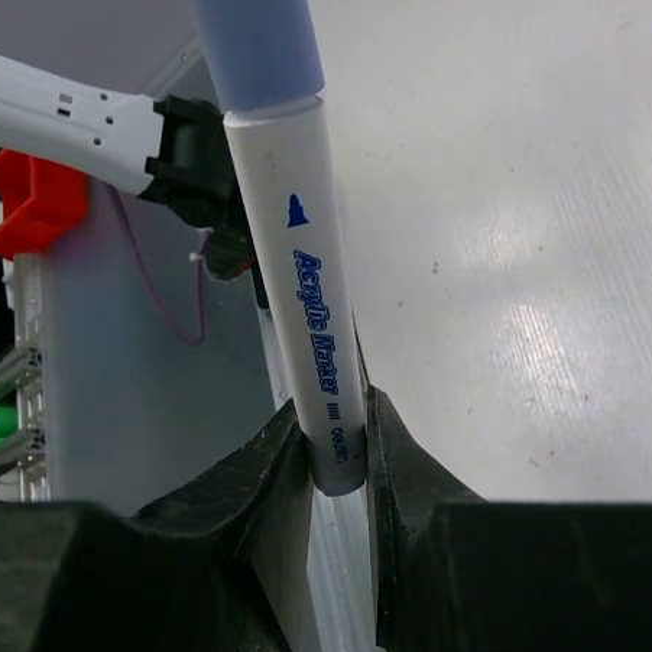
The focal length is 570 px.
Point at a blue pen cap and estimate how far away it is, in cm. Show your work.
Position in the image: (255, 29)
Edge pixels: (206, 52), (313, 28)
Size in pixels = √((313 − 206)² + (52 − 28)²) = 110 px
Physical size ≈ 1.5 cm
Depth = focal length × physical size ÷ size in pixels = 570 × 1.5 ÷ 110 = 7.8 cm
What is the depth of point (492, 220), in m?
0.427
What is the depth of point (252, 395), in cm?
54.2
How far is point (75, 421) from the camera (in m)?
0.723
